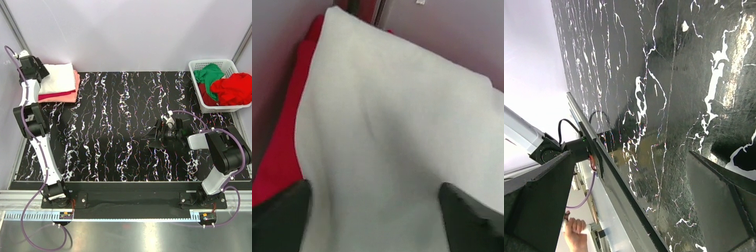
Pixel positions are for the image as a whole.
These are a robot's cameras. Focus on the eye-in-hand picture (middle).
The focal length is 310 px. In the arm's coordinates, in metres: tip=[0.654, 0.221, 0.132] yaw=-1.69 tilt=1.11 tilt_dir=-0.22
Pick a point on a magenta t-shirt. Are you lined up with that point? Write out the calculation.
Magenta t-shirt: pixel (284, 143)
Where the gripper would land, going straight down: (374, 192)
Error right in the image ≈ -0.049 m
Error up in the image ≈ 0.034 m
Image right, in the arm's axes = (cos(yaw), sin(yaw)) = (cos(-1.69), sin(-1.69)) = (-0.119, -0.993)
Image up, in the arm's axes = (-sin(yaw), cos(yaw)) = (0.993, -0.119)
Move = error right * image right + error up * image up = -0.049 * (-0.119, -0.993) + 0.034 * (0.993, -0.119) = (0.040, 0.045) m
Target = tip + move = (0.654, 0.221) + (0.040, 0.045) = (0.694, 0.266) m
Length of the move = sqrt(0.040^2 + 0.045^2) = 0.060 m
Lined up (within 0.02 m)? 0.060 >= 0.02, so no
